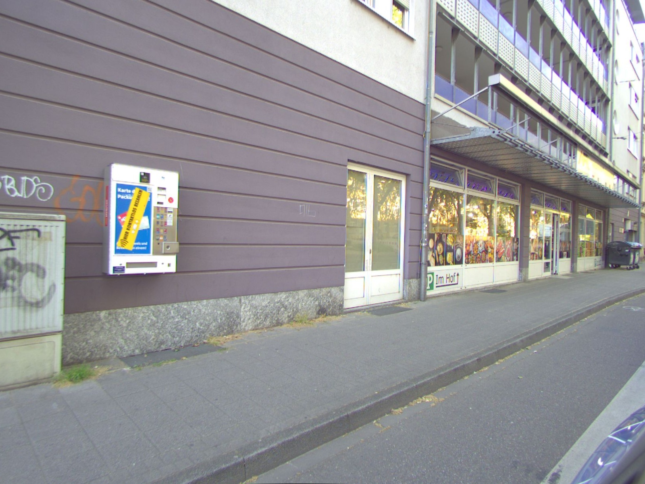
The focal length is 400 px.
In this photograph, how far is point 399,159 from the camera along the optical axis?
7.66 metres

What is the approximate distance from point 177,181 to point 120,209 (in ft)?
2.25

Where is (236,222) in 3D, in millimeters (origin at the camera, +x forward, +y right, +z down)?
(5022, -1101, -236)

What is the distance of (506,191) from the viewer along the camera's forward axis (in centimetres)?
1406

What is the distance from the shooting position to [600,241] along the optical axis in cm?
2099

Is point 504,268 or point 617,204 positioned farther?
point 617,204

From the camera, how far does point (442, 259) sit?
360 inches

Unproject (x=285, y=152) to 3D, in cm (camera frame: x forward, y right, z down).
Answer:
(561, -52, -121)

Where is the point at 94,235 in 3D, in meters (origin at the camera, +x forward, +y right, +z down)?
(3.80, -2.23, -0.06)

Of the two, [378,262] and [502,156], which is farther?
[502,156]

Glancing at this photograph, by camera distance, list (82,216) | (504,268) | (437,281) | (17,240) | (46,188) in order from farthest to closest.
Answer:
(504,268)
(437,281)
(82,216)
(46,188)
(17,240)

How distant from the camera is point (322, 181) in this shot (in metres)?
6.15

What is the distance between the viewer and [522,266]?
12999 mm

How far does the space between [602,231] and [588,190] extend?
819cm

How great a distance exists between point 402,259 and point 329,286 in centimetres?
229

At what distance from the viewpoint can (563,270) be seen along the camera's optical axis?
16.3m

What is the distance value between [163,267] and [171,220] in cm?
48

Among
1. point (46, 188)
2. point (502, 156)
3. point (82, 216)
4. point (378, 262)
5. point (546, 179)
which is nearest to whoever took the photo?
point (46, 188)

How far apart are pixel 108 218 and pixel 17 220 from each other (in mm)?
801

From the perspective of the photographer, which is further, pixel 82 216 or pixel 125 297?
pixel 125 297

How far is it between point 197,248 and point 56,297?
1.60 m

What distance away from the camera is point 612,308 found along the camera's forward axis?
374 inches

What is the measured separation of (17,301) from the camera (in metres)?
3.09
